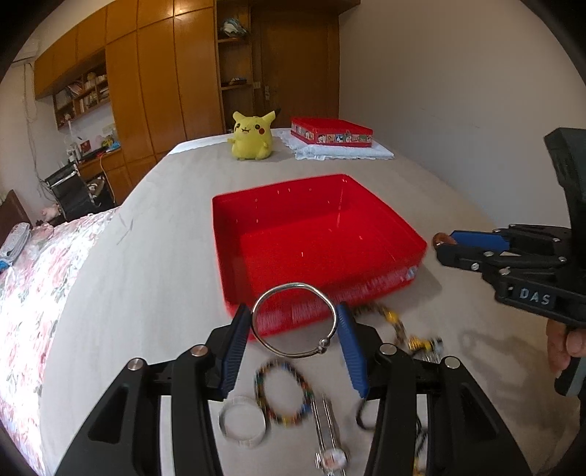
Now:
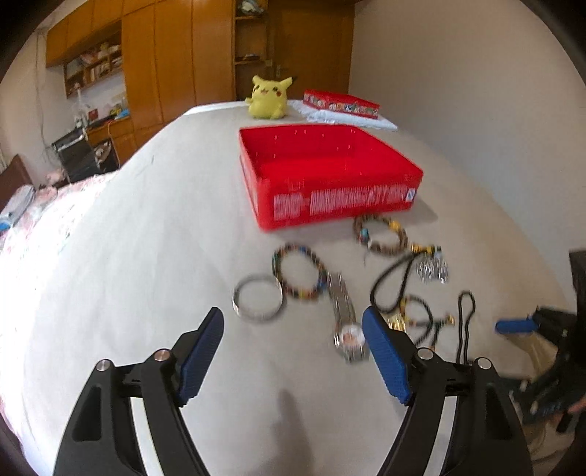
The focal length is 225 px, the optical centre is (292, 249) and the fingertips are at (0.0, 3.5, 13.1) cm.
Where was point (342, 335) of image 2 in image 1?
[324, 460]
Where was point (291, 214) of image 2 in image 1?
[271, 328]
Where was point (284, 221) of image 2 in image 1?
[264, 334]
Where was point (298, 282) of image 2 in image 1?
[281, 405]
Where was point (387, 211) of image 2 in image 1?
[384, 295]
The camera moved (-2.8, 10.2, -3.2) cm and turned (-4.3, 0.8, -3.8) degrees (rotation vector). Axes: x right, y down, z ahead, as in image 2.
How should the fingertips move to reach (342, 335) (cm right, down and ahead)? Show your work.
Same point in image 1: (324, 460)
Lens distortion: too large to triangulate
Estimated depth ≈ 17.8 cm
Right of the camera ≈ 4.2 cm
Down from the camera ≈ 7.3 cm
From the fingertips = (right, down, depth) − fingertips = (4.2, 7.3, 17.8) − (0.0, 3.5, 13.1) = (4.2, 3.8, 4.7) cm
Would the fingertips close on that exact spot? no
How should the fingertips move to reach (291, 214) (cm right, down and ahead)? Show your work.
Same point in image 1: (271, 328)
Lens distortion: small
Without the rotation = (271, 328) rotated by (4.3, -0.8, 3.8) degrees = (264, 308)
Disparity in y = 308 − 214 = 94 px
Pixels from centre = 308 − 249 = 59 px
Depth = (focal length × move down − pixels from centre × move ahead) / disparity = (225 × 10.2 − 59 × (-3.2)) / 94 = (2295 − (-188.8)) / 94 = 2483.8 / 94 = 26.4 cm
Right of the camera = (x − centre x) × depth / focal length = (291 − 292) × 26.4 / 225 = -0.1 cm
Down from the camera = (y − centre y) × depth / focal length = (214 − 249) × 26.4 / 225 = -4.1 cm
From the fingertips = (right, down, depth) − fingertips = (-0.1, -4.1, 26.4) − (0.0, 3.5, 13.1) = (-0.1, -7.6, 13.3) cm
Would the fingertips close on that exact spot? no
